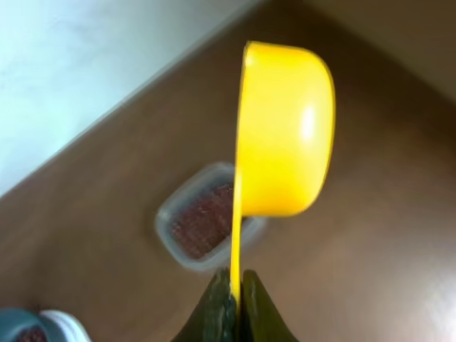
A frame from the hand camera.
<question>What translation, sideways and vertical only, points the jaws at the yellow scoop?
Options: right by 11 mm and up by 39 mm | right by 11 mm and down by 39 mm</question>
<answer>right by 11 mm and up by 39 mm</answer>
<question>How far off is the yellow scoop from whoever took this picture?
Options: 165 mm | 100 mm</question>
<answer>100 mm</answer>
